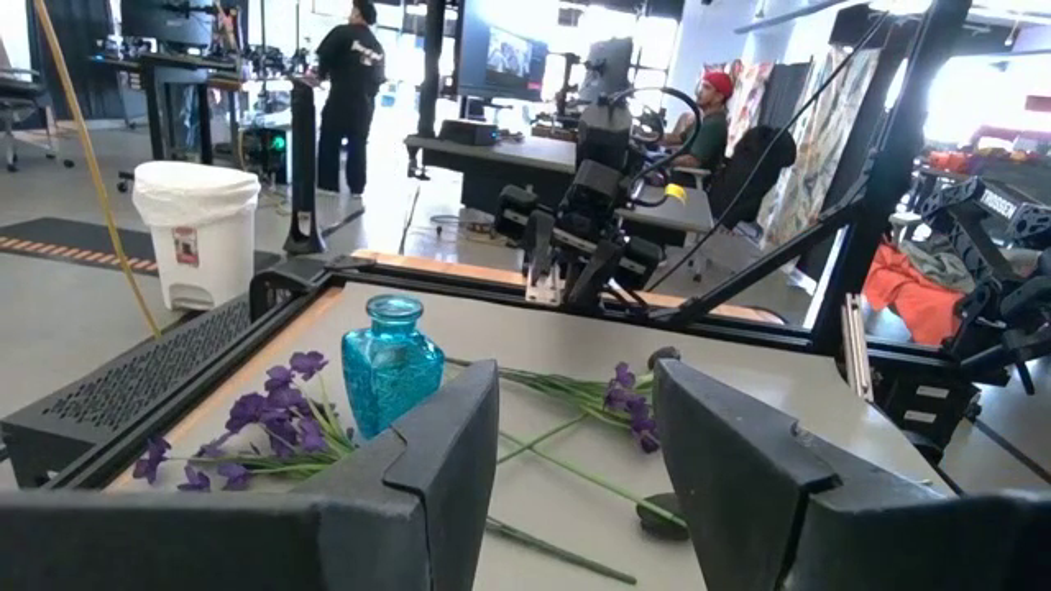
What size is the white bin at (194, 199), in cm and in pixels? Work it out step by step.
Real size ≈ 62.3 cm
Edges: (189, 307), (198, 164)
Size in pixels = √((198 − 189)² + (307 − 164)²) = 143 px
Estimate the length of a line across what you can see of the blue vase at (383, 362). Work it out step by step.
Real size ≈ 7.8 cm
Edges: (345, 379), (431, 341)
Size in pixels = √((431 − 345)² + (379 − 341)²) = 94 px
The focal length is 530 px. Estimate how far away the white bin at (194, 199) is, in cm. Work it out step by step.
Depth = focal length × real size / size in pixels = 530 × 62.3 / 143 = 230.9 cm
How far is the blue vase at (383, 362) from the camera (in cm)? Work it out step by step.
Depth = focal length × real size / size in pixels = 530 × 7.8 / 94 = 44.0 cm
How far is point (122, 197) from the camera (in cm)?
351.7
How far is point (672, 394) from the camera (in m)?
0.10
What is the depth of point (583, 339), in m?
0.70
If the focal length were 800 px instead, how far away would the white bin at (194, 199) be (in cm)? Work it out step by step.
Depth = focal length × real size / size in pixels = 800 × 62.3 / 143 = 348.5 cm
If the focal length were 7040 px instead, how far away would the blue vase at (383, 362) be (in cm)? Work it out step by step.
Depth = focal length × real size / size in pixels = 7040 × 7.8 / 94 = 584.2 cm
